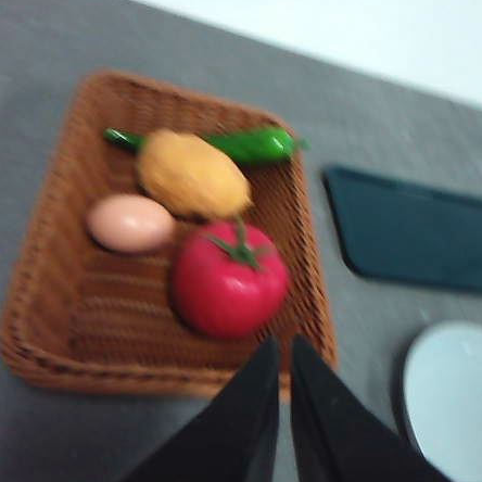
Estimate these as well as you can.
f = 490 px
[request] Sideways, where's the basket at x=43, y=328 compared to the fingertips? [cm] Round it.
[reply] left by 14 centimeters
[request] Sideways, where's the tomato at x=228, y=284 compared to the fingertips? [cm] Round it.
[reply] left by 4 centimeters
[request] How far away along the pointing direction is the tomato at x=228, y=284 from the gripper fingertips? [cm] Round it.
[reply] 17 centimeters
